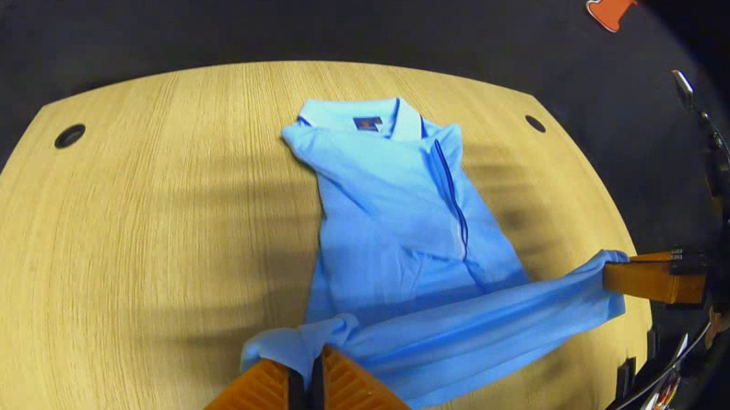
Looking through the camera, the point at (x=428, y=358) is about 19.3cm away.
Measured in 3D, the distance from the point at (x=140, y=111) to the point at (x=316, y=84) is 27.5cm.
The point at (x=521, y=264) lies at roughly 30.3cm from the camera.
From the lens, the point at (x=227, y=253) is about 23.9cm away.
